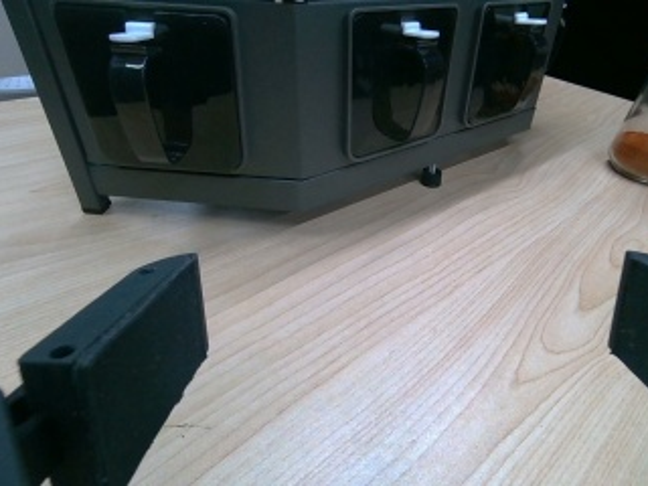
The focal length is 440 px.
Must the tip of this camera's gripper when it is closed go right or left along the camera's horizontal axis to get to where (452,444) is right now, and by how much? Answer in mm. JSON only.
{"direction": "right", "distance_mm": 29}

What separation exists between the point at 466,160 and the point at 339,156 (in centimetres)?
16.2

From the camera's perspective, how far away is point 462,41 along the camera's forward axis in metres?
0.284

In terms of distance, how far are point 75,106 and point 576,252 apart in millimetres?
308

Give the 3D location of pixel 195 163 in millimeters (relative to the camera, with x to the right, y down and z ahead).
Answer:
(-72, -45, 256)

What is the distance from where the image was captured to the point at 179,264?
3.55 inches

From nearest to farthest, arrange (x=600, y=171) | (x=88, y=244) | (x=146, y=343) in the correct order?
1. (x=146, y=343)
2. (x=88, y=244)
3. (x=600, y=171)

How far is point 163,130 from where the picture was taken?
0.231m

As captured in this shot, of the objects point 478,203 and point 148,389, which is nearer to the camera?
point 148,389

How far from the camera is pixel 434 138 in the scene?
317mm

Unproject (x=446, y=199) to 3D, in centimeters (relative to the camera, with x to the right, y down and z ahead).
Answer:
(9.1, -3.2, 32.1)

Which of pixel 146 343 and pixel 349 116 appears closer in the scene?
pixel 146 343

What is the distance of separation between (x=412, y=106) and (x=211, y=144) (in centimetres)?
11.7

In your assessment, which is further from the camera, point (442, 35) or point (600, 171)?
point (600, 171)

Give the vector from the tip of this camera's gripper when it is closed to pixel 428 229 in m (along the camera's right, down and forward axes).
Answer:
(0.050, -0.016, 0.176)

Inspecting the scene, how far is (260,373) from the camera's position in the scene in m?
0.191

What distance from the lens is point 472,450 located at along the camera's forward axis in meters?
0.160

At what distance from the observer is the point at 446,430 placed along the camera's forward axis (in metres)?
0.167

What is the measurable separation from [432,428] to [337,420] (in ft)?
0.122

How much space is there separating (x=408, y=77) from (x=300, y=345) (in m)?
0.160

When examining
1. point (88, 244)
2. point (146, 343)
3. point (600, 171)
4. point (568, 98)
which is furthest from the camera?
point (568, 98)

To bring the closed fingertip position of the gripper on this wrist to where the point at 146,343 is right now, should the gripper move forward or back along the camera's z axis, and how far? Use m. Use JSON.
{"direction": "back", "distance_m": 0.036}

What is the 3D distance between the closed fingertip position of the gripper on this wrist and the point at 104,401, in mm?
71

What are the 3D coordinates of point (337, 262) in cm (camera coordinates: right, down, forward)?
(0.8, 1.1, 25.7)

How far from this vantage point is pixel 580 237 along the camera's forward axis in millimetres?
284

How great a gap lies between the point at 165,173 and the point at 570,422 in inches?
9.64

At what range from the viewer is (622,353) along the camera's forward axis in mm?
91
